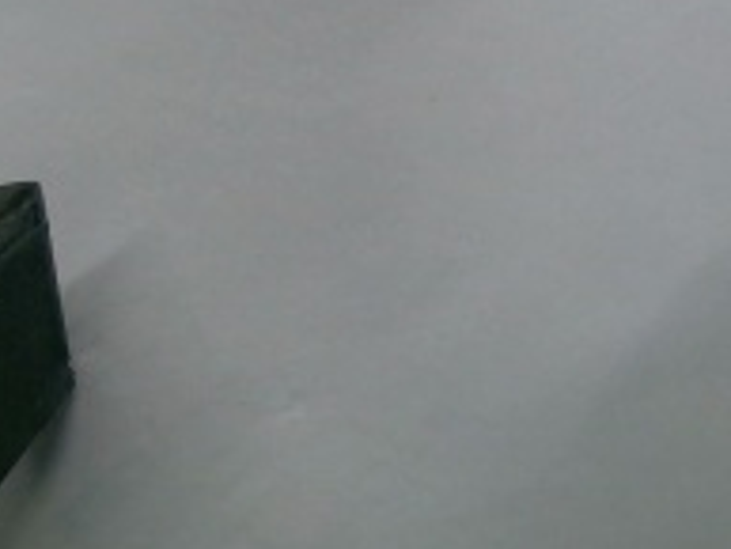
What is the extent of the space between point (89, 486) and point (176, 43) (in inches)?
2.30

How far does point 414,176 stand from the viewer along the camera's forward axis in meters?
0.104

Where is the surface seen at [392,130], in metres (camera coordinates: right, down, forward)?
(0.004, -0.019, 0.107)

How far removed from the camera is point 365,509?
0.298ft

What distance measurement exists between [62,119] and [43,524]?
0.166ft

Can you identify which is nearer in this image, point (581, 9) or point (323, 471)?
point (323, 471)

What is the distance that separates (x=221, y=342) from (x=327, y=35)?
4.5 cm

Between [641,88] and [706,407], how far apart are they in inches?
1.69

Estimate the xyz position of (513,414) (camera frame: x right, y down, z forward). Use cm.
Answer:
(1.7, 1.6, 9.4)

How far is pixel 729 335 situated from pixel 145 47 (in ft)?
0.277

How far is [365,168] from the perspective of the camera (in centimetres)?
10.5

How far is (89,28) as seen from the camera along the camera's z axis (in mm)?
113

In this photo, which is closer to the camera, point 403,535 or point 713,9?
point 403,535

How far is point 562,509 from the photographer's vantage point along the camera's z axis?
90 mm

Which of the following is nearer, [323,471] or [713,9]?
[323,471]

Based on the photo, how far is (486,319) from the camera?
0.321ft

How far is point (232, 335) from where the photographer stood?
0.098 metres

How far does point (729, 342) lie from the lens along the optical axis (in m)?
0.096

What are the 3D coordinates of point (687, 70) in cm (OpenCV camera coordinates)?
(4.4, -2.8, 10.9)

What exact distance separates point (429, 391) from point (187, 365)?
0.028 meters

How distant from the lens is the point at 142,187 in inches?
4.12
